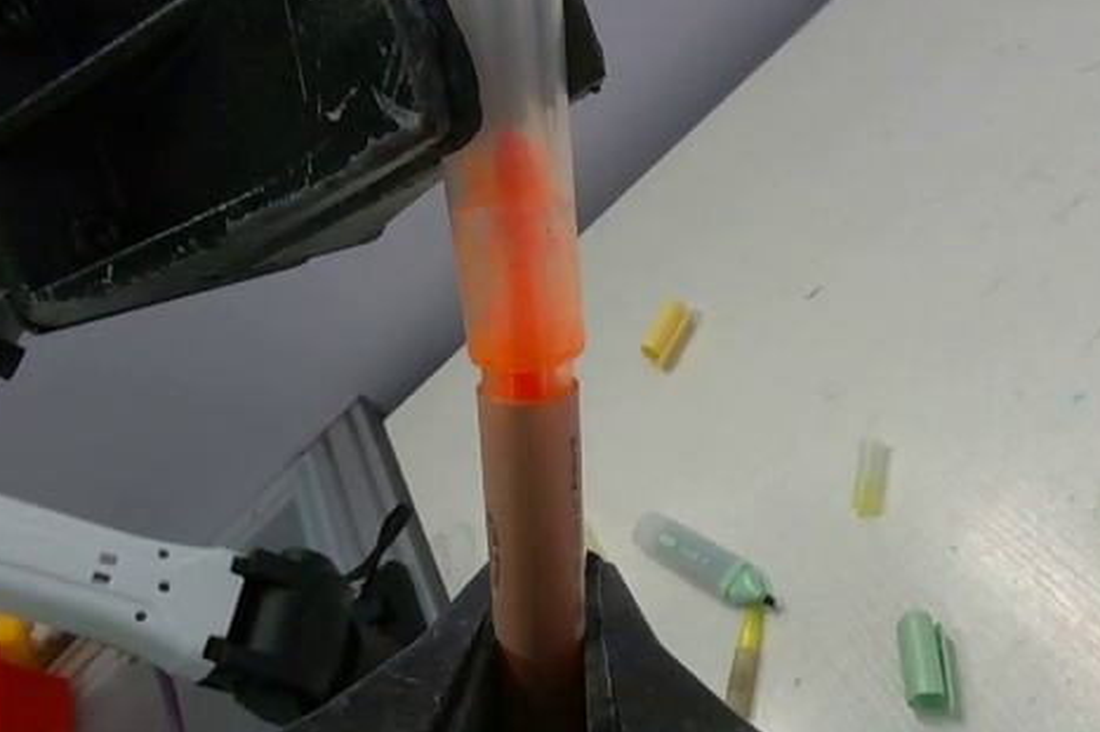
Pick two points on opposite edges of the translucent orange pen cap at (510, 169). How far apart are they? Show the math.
Actual size ~ 1.2 cm
Edge pixels: (446, 177), (570, 162)
Apparent size = sqrt((570 - 446)**2 + (177 - 162)**2) = 125 px
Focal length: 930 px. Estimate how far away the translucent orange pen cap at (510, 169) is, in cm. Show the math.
Depth = focal length * actual size / apparent size = 930 * 1.2 / 125 = 8.9 cm
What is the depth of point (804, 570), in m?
0.480
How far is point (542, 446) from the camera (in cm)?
10.0
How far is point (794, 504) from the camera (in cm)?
50.3
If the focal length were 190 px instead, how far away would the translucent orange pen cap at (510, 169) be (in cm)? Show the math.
Depth = focal length * actual size / apparent size = 190 * 1.2 / 125 = 1.8 cm
